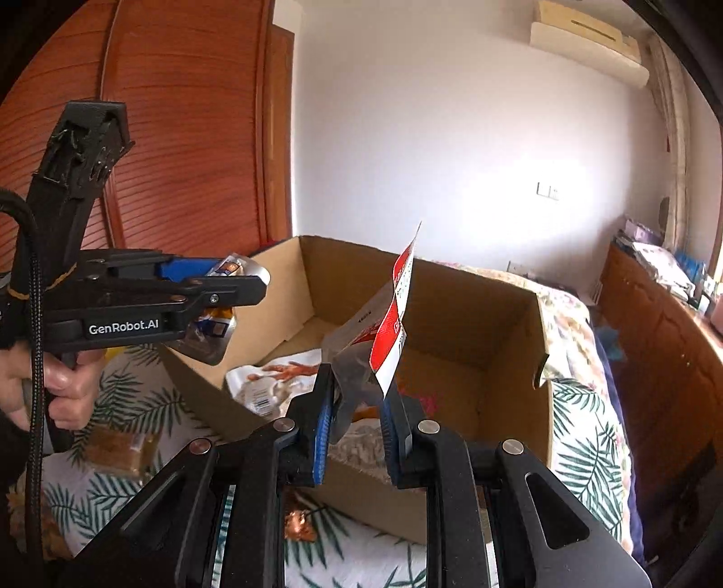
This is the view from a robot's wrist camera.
depth from camera for point (186, 417)
[A] 0.426 m
[B] 0.243 m
[B]
Looking from the camera, how much further away is point (520, 385) than point (354, 335)?
[A] 0.042 m
[B] 0.088 m
[B]
Which is the closer of the two, point (123, 366) or point (361, 128)?
[A] point (123, 366)
[B] point (361, 128)
[A]
What distance is point (368, 182) from the camera at?
[A] 1.901 m
[B] 1.053 m
[C] 0.584 m
[D] 3.430 m
[A]
Quick check: how far is point (186, 417) from point (361, 128)?
[A] 2.009 m
[B] 3.133 m
[C] 1.288 m
[D] 4.886 m
[A]
Depth of point (400, 423) from the viewer?
[A] 0.257 m
[B] 0.077 m
[C] 0.140 m
[D] 0.042 m
[B]
